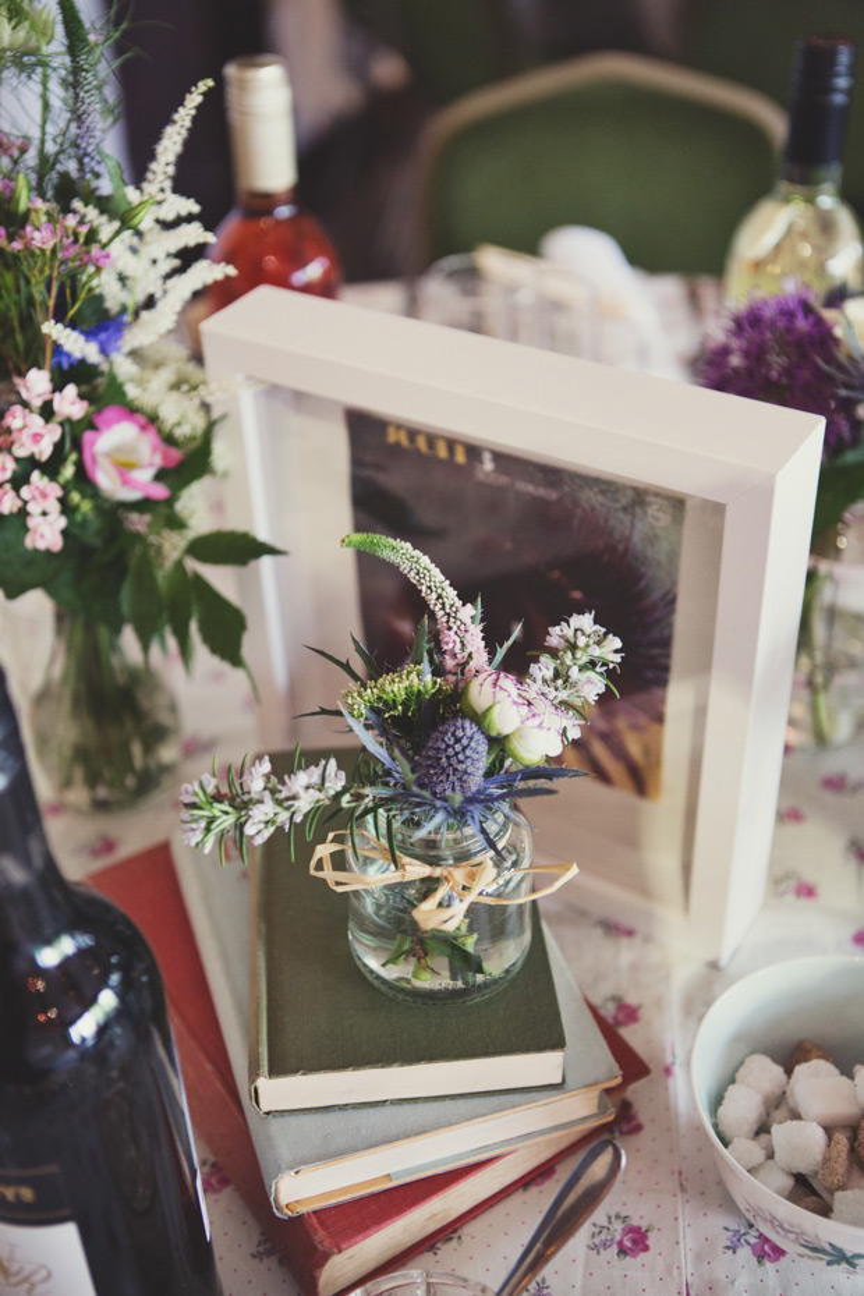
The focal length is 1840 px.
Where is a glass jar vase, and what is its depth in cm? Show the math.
Position in the image: (102, 719)
Opposite edges: (75, 615), (121, 808)
Apparent size = √((121 - 75)² + (808 - 615)²) = 198 px
True size ≈ 9.9 cm
Depth = focal length × true size / apparent size = 1840 × 9.9 / 198 = 92.0 cm
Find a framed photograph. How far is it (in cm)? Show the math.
Position in the image: (537, 556)
Opposite edges: (225, 311), (776, 774)
Apparent size = √((776 - 225)² + (774 - 311)²) = 720 px
True size ≈ 31.1 cm
Depth = focal length × true size / apparent size = 1840 × 31.1 / 720 = 79.5 cm
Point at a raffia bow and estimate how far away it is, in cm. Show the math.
Position in the image: (415, 870)
Opposite edges: (310, 864), (563, 884)
Apparent size = √((563 - 310)² + (884 - 864)²) = 254 px
True size ≈ 9.4 cm
Depth = focal length × true size / apparent size = 1840 × 9.4 / 254 = 68.1 cm
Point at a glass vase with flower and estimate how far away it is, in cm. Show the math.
Position in the image: (428, 792)
Opposite edges: (357, 963), (478, 604)
Apparent size = √((478 - 357)² + (963 - 604)²) = 379 px
True size ≈ 13.9 cm
Depth = focal length × true size / apparent size = 1840 × 13.9 / 379 = 67.5 cm
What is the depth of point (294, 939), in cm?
75.3
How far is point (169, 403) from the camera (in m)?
0.811
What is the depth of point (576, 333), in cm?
110.8
